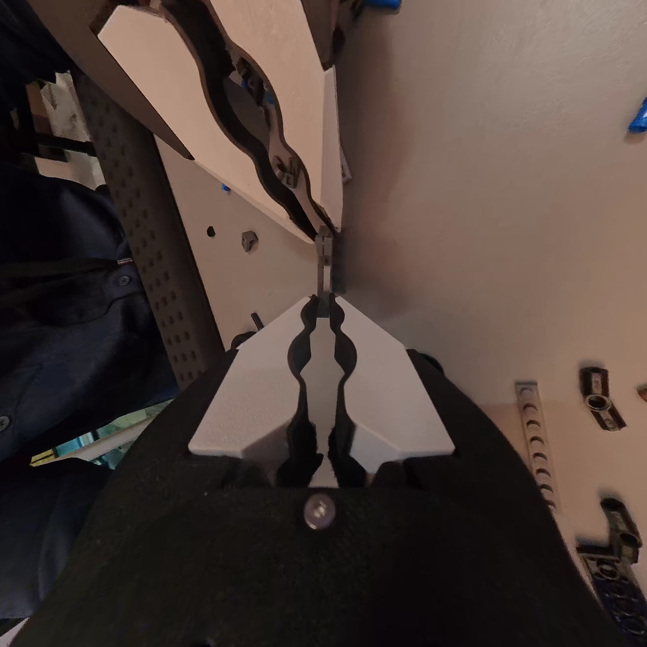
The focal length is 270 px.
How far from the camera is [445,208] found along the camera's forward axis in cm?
12.8

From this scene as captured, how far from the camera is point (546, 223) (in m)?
0.107

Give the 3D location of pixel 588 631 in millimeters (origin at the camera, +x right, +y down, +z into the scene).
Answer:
(39, 45, 40)

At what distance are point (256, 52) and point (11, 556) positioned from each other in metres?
0.407

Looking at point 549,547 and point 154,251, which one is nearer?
point 549,547

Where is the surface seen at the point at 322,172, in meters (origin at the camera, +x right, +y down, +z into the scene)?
(0.000, -0.063, 0.112)

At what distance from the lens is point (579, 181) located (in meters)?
0.099

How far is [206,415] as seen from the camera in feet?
0.233

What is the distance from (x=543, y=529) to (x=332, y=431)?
0.554 ft

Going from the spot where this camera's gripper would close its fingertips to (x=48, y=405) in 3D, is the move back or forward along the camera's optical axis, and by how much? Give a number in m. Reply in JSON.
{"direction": "forward", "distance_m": 0.116}

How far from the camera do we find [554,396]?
119 millimetres

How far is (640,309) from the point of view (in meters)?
0.097

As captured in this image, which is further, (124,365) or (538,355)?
(124,365)

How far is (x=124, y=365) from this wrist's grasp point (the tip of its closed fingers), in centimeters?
30.3

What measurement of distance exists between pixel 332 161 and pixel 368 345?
0.255ft

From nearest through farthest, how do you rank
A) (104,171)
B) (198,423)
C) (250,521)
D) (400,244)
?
(250,521) < (198,423) < (400,244) < (104,171)

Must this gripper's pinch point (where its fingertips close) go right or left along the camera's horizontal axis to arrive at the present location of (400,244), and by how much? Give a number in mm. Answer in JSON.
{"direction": "right", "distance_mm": 41}

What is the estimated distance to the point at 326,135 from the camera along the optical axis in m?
0.104

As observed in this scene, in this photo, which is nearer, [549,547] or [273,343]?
[549,547]

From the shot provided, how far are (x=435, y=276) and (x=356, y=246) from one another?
4.9 cm

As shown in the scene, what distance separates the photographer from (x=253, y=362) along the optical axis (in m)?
0.089

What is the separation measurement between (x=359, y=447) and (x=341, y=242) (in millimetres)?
126

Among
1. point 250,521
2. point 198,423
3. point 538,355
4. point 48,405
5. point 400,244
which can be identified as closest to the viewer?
point 250,521

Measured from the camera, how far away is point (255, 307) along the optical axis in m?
0.234

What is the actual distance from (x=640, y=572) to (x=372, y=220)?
0.197m

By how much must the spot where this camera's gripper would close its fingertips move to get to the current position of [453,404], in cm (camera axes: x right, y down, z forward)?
(3.5, 3.7, -7.8)

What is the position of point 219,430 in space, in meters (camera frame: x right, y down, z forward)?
(-0.026, 0.027, 0.068)
